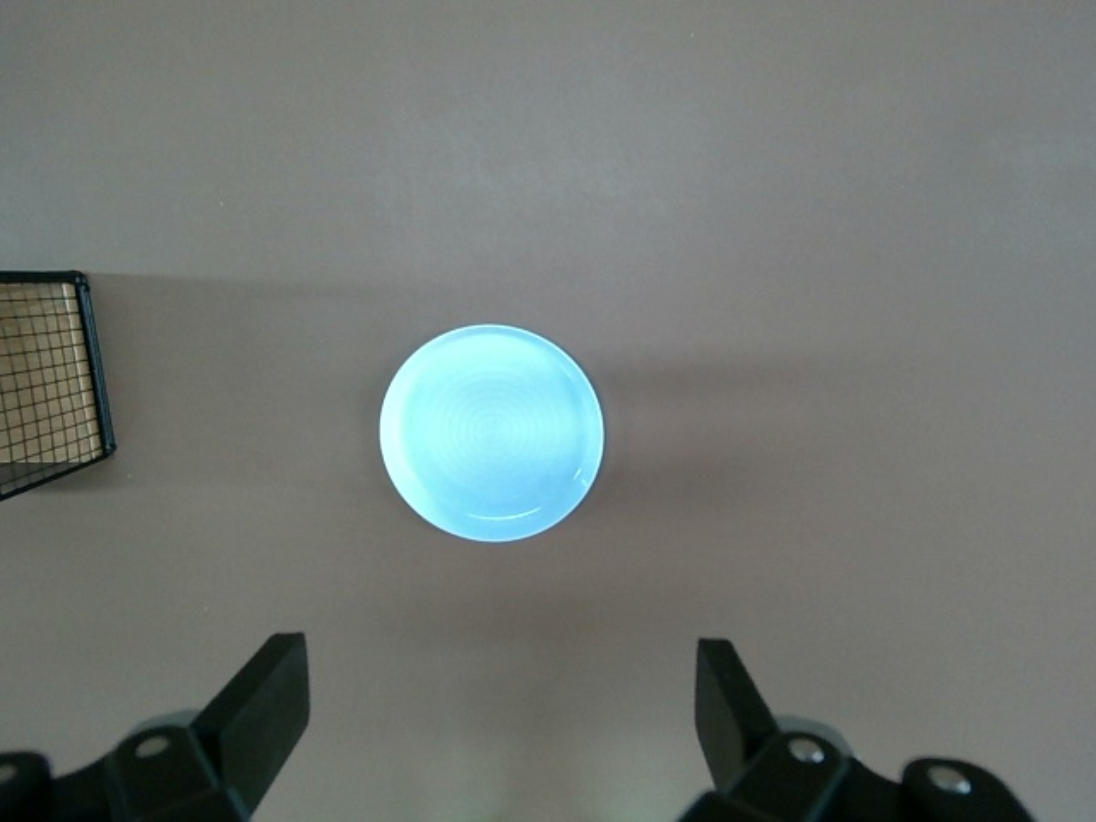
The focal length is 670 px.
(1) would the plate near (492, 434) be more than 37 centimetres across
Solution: No
